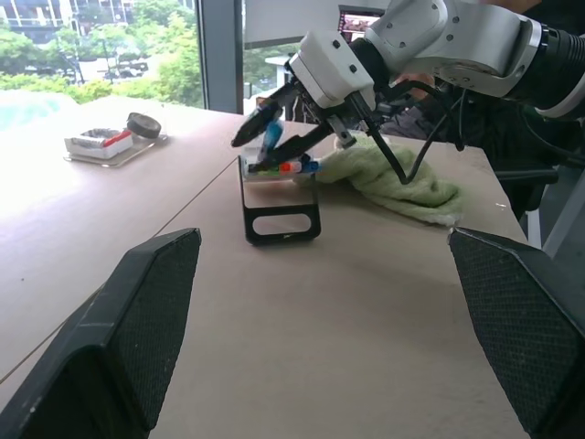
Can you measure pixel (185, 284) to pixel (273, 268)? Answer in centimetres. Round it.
24 cm
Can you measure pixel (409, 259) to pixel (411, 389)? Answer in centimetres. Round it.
15 cm
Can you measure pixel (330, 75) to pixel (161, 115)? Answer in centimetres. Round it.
51 cm
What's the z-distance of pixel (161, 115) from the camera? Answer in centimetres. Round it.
67 cm
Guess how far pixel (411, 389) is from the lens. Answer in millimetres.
231 mm
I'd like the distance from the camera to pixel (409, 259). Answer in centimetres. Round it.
35 cm
